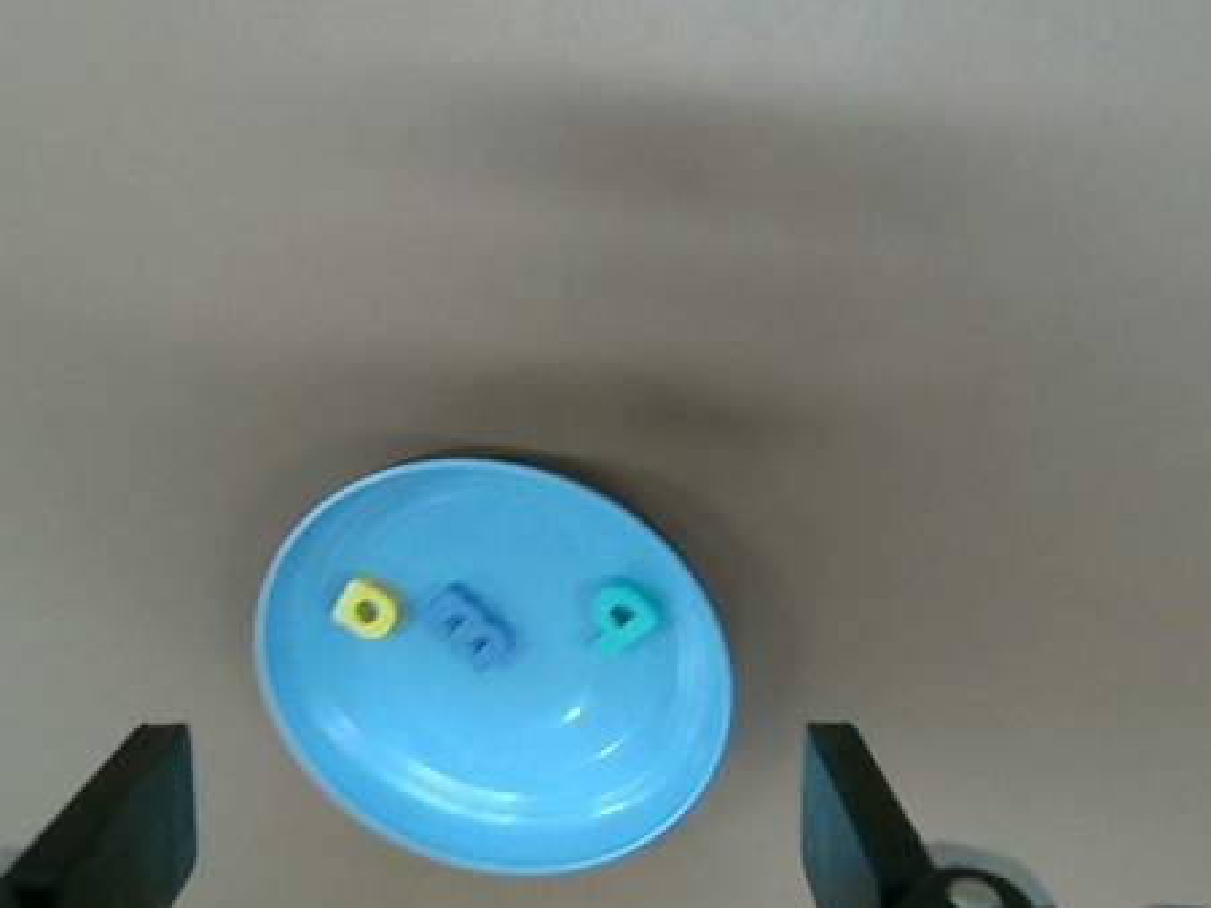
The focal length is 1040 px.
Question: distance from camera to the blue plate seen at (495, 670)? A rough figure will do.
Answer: About 45 centimetres from the camera.

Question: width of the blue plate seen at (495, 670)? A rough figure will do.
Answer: About 20 centimetres across.

